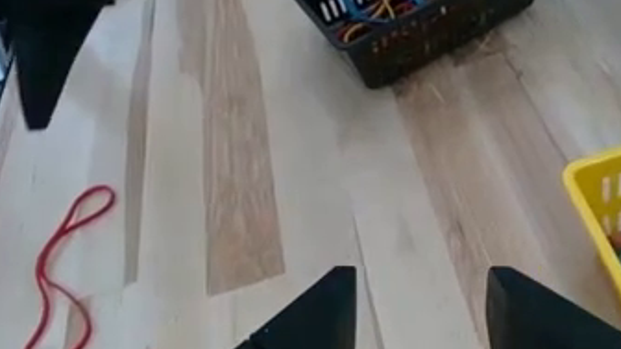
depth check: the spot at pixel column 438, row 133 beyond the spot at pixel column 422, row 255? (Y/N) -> Y
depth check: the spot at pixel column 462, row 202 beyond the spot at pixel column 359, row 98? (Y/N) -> N
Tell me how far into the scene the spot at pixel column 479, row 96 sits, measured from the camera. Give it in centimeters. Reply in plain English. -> I'd estimate 36.6 centimeters.
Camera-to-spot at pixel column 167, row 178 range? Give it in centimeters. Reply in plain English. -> Roughly 41.0 centimeters from the viewpoint.
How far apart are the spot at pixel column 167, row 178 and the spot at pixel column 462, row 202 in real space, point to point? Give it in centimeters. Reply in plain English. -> Roughly 19.9 centimeters.
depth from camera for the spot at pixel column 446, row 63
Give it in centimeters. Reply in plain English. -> Roughly 39.4 centimeters from the viewpoint.
